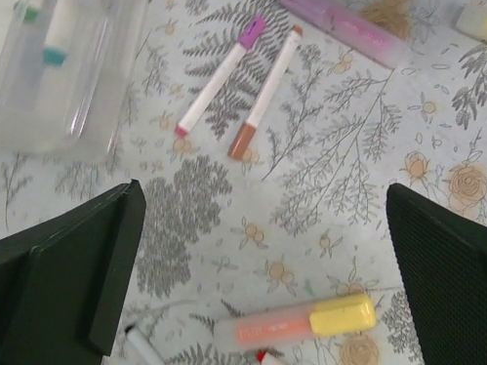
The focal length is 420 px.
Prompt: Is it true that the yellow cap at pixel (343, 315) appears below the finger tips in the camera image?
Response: yes

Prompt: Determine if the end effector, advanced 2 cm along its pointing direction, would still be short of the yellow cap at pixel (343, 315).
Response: no

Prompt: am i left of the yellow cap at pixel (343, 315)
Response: yes

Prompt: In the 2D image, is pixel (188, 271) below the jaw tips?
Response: yes

